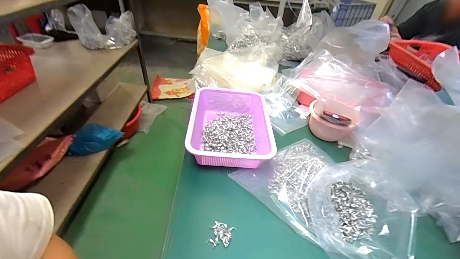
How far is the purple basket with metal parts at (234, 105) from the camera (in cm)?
63.5
